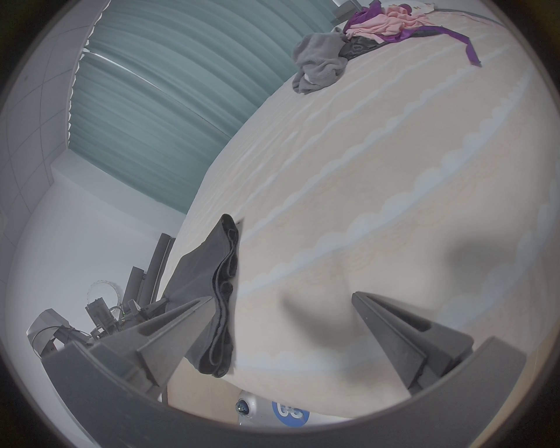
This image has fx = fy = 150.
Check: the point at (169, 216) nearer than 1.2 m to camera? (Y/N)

N.

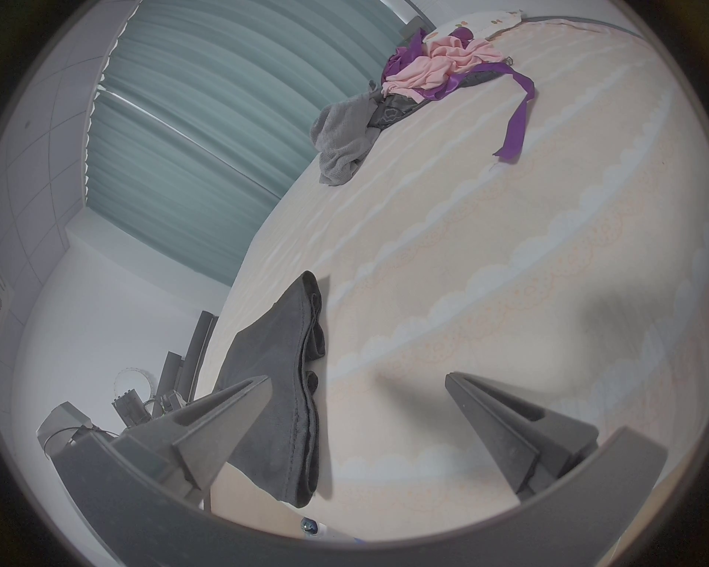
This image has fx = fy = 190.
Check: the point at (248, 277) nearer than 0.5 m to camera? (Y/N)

N.

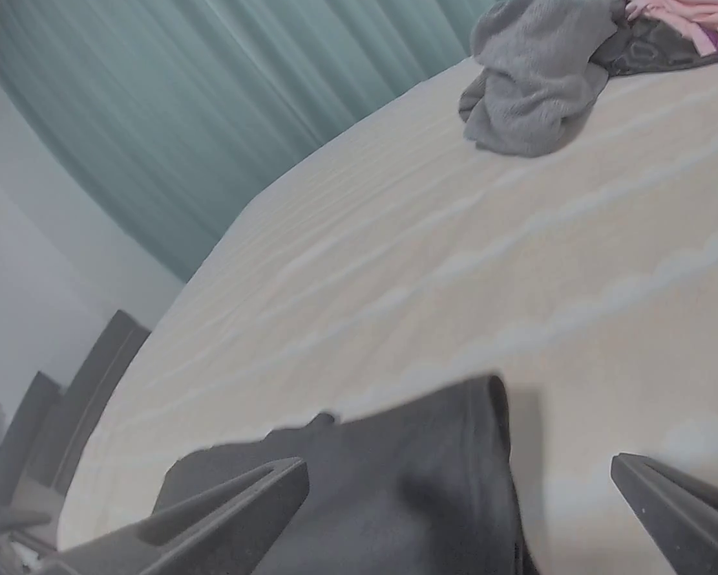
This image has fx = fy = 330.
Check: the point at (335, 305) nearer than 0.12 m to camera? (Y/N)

N.

